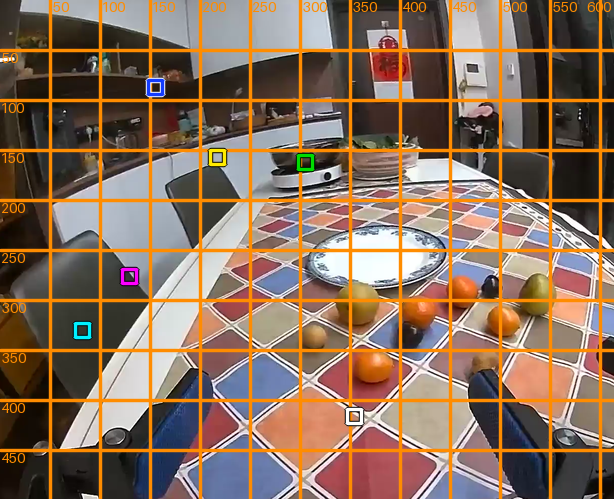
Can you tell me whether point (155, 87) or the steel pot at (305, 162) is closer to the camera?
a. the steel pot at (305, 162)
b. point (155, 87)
a.

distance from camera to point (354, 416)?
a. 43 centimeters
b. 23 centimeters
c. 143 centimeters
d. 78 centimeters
b.

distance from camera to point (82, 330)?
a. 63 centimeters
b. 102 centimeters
a.

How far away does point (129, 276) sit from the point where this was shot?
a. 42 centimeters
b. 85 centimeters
b.

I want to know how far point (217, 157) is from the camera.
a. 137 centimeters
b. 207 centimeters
b.

